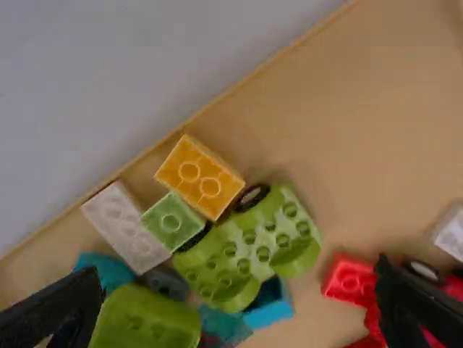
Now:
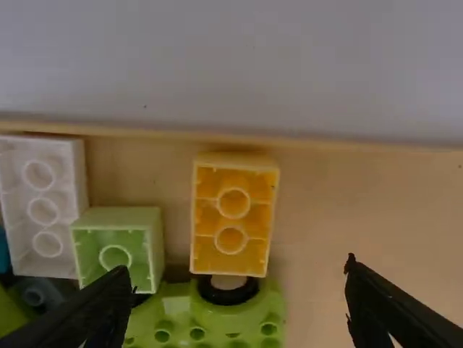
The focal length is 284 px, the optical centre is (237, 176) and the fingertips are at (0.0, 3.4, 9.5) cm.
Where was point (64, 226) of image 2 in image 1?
[144, 233]
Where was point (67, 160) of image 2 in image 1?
[121, 195]
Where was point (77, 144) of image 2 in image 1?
[118, 183]
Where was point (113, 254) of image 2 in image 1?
[169, 220]
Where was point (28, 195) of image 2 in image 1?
[116, 225]
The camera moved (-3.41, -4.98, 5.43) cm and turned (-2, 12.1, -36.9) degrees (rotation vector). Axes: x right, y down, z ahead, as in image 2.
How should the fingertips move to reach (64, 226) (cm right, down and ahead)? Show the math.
In image 1: (144, 233)
Lens distortion: small
Without the rotation = (144, 233) rotated by (2, -12.1, 36.9) degrees = (61, 135)
Disparity in y = 135 - 226 = -91 px
Pixels from centre = 135 - 176 = -41 px
Depth = (focal length · move down - pixels from centre · move ahead) / disparity = (284 · (-4.98) - (-41) · 5.43) / (-91) = (-1414.32 - (-222.63)) / (-91) = -1191.69 / (-91) = 13.1 cm
Right of the camera = (x - centre x) · depth / focal length = (64 - 237) · 13.1 / 284 = -8.0 cm
Down from the camera = (y - centre y) · depth / focal length = (226 - 176) · 13.1 / 284 = 2.3 cm
From the fingertips = (right, down, depth) - fingertips = (-8.0, 2.3, 13.1) - (0.0, 3.4, 9.5) = (-8.0, -1.1, 3.6) cm
Between the fingers? no
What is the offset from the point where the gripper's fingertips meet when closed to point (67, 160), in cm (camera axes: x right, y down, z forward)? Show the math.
In image 1: (121, 195)
Lens distortion: small
Without the rotation = (121, 195) rotated by (2, -12.1, 36.9) degrees = (64, 85)
Disparity in y = 85 - 160 = -75 px
Pixels from centre = 85 - 176 = -91 px
Depth = (focal length · move down - pixels from centre · move ahead) / disparity = (284 · (-4.98) - (-91) · 5.43) / (-75) = (-1414.32 - (-494.13)) / (-75) = -920.19 / (-75) = 12.3 cm
Right of the camera = (x - centre x) · depth / focal length = (67 - 237) · 12.3 / 284 = -7.4 cm
Down from the camera = (y - centre y) · depth / focal length = (160 - 176) · 12.3 / 284 = -0.7 cm
From the fingertips = (right, down, depth) - fingertips = (-7.4, -0.7, 12.3) - (0.0, 3.4, 9.5) = (-7.4, -4.1, 2.8) cm
Between the fingers? no
